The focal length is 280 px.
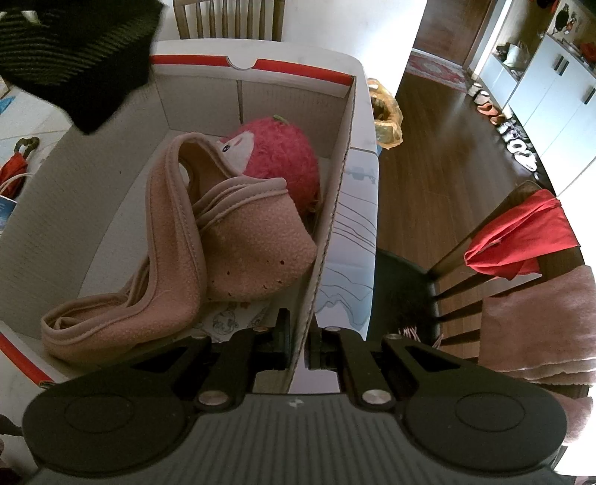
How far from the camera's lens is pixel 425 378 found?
6.2 centimetres

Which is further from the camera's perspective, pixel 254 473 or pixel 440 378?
pixel 440 378

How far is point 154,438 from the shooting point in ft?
0.139

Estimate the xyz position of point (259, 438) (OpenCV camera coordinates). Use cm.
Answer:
(-0.8, 3.6, 4.7)

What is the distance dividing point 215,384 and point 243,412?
0.013 meters

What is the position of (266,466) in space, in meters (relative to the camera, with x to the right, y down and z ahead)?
(-0.006, 0.038, 0.040)

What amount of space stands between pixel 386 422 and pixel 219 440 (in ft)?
0.115

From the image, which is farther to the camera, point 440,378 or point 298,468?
point 440,378

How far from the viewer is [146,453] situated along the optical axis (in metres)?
0.038

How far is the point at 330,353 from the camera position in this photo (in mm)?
94

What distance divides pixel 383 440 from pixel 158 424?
4.7cm

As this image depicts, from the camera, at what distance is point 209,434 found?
0.154 ft

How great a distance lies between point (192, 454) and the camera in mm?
41

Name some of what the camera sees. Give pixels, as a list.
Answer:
- tan fleece wrap [209, 250]
- wooden chair [457, 256]
- cardboard box [335, 208]
- red cloth [522, 238]
- pink plush toy [282, 149]
- pink towel [536, 320]

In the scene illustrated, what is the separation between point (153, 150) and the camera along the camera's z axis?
0.840 ft

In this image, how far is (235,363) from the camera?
75 millimetres
